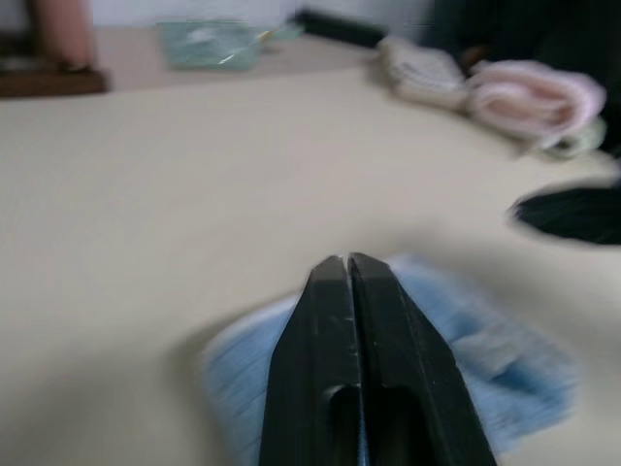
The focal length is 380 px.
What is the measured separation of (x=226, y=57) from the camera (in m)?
0.49

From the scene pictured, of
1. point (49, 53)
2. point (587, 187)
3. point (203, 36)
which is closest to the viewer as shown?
point (587, 187)

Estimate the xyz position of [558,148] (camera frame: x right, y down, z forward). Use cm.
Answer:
(34.0, -11.8, 52.2)

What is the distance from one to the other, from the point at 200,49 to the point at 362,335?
0.52m

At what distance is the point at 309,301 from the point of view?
71 millimetres

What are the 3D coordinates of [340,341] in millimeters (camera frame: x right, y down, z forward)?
(5, 17, 62)

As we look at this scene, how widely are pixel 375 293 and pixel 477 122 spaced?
56.8cm

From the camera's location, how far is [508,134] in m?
0.54

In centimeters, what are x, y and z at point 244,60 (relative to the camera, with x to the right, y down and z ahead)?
(-8.8, -23.0, 50.7)

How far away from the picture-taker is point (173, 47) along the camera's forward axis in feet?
1.60

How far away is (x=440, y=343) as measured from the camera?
6.6 centimetres

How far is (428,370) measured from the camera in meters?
0.06

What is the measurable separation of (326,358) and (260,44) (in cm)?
60.8

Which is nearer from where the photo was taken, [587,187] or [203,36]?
[587,187]

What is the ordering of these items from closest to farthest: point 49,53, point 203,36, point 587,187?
point 587,187, point 49,53, point 203,36

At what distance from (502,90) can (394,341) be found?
0.55 m

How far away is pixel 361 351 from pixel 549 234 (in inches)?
6.65

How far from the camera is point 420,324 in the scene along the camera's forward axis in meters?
0.07

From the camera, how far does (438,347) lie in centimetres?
6.5

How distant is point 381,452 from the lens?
0.206ft

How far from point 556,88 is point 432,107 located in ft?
0.52

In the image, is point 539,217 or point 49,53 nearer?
point 539,217
